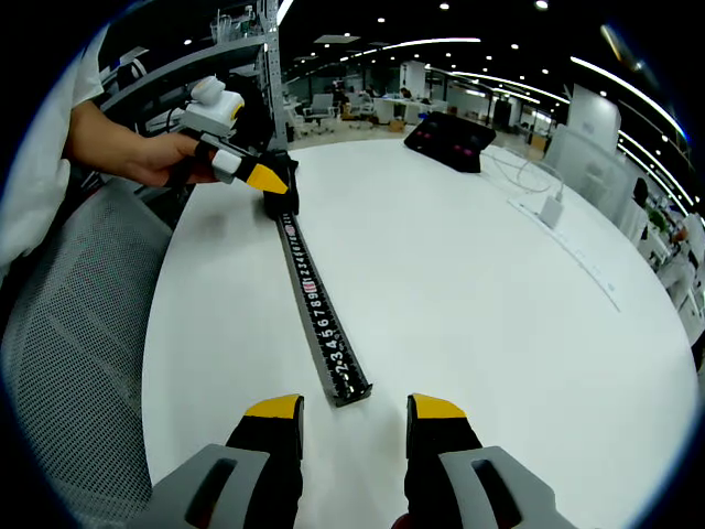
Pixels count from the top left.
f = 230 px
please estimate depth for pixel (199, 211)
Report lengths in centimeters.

I'd say 34.1 cm.

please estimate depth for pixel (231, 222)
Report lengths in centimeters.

I'd say 29.6 cm.

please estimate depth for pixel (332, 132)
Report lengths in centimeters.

I'd say 324.5 cm.

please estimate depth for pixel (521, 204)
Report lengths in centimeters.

I'd say 33.4 cm.

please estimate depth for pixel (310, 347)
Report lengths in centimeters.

I'd say 16.7 cm.

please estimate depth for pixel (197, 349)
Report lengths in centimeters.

I'd say 15.9 cm.

